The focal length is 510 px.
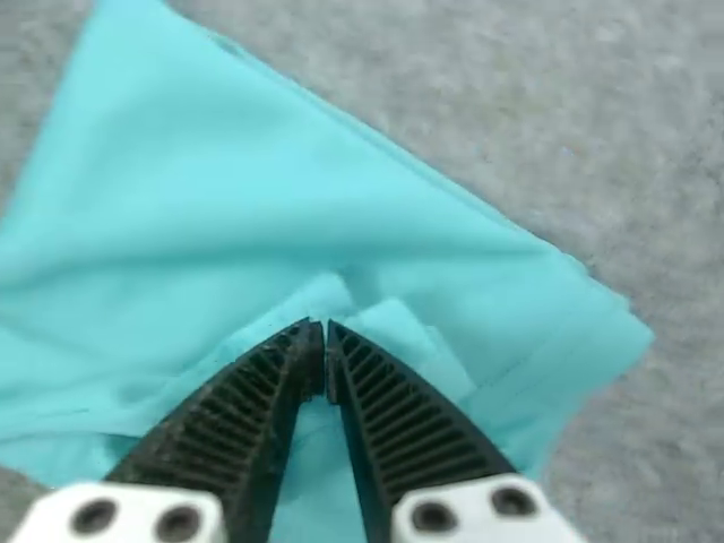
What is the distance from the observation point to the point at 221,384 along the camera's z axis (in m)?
0.104

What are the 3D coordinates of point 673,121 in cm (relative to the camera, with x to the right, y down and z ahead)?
(9.5, -4.3, 15.5)

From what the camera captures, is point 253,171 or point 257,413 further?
point 253,171

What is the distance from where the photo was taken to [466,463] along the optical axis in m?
0.087

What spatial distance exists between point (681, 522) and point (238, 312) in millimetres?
172

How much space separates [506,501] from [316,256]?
82 millimetres

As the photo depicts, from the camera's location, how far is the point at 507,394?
15.4 cm

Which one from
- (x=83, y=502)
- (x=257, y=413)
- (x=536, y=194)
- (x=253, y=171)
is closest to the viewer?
(x=83, y=502)

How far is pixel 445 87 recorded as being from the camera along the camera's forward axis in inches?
5.95

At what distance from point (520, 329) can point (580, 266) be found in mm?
29

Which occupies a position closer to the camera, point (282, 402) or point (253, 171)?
point (282, 402)

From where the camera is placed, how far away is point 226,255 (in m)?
0.141

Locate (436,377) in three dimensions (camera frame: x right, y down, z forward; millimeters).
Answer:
(22, 31, 144)

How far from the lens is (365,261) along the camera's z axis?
145 millimetres

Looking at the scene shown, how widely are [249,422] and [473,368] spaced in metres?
0.079

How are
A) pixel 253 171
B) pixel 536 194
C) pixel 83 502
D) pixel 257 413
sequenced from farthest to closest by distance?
1. pixel 536 194
2. pixel 253 171
3. pixel 257 413
4. pixel 83 502

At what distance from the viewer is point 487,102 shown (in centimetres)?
15.2

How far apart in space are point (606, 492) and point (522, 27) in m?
0.155

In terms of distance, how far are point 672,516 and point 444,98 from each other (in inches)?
6.48

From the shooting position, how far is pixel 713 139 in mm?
157

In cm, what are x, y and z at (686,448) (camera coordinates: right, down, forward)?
(11.3, 6.3, 17.6)

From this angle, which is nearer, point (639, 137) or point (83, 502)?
point (83, 502)

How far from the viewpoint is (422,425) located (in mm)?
95
